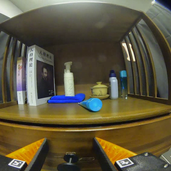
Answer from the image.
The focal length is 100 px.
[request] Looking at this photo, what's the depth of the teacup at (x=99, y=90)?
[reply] The depth is 40.1 cm.
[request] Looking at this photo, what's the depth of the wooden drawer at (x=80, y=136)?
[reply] The depth is 13.1 cm.
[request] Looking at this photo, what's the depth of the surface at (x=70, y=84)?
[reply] The depth is 42.6 cm.
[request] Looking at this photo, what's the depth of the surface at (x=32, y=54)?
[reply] The depth is 32.1 cm.
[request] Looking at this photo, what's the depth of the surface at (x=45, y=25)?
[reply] The depth is 31.6 cm.
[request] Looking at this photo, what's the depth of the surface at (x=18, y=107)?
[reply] The depth is 27.5 cm.
